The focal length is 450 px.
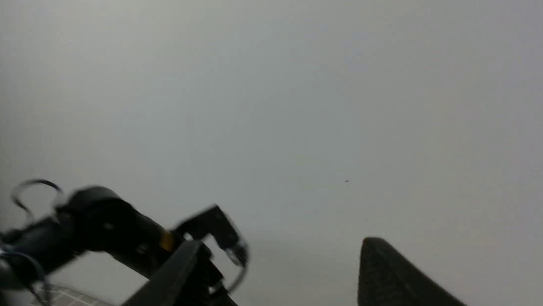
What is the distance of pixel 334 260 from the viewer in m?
0.692

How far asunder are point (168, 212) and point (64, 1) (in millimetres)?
399

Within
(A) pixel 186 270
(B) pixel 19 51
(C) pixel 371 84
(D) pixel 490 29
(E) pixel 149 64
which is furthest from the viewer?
(B) pixel 19 51

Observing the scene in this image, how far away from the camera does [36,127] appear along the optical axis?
2.952 ft

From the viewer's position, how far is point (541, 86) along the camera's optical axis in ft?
1.589

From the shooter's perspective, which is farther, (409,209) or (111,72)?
(111,72)

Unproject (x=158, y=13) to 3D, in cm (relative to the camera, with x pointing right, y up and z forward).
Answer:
(-16.8, 20.8, 67.0)

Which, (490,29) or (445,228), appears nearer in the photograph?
(490,29)

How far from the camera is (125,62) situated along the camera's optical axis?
2.408 feet

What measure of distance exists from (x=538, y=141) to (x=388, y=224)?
214 millimetres

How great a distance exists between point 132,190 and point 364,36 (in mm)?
524

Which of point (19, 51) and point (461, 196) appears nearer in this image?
point (461, 196)

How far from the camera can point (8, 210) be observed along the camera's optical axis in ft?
3.520

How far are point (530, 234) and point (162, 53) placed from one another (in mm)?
563

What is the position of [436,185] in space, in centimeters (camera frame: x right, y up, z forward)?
(21.0, -4.2, 57.7)

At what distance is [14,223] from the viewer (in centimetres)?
108.4

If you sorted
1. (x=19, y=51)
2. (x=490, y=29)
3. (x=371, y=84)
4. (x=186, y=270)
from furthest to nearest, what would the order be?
1. (x=19, y=51)
2. (x=371, y=84)
3. (x=490, y=29)
4. (x=186, y=270)

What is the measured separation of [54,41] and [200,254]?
2.633 feet

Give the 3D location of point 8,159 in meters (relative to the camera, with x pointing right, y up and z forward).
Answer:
(-0.581, -0.014, 0.988)

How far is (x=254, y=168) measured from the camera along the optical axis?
2.283ft

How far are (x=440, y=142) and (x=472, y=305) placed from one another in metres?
0.238

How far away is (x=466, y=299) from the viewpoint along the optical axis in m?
0.617

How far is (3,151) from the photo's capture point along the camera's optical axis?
3.238ft
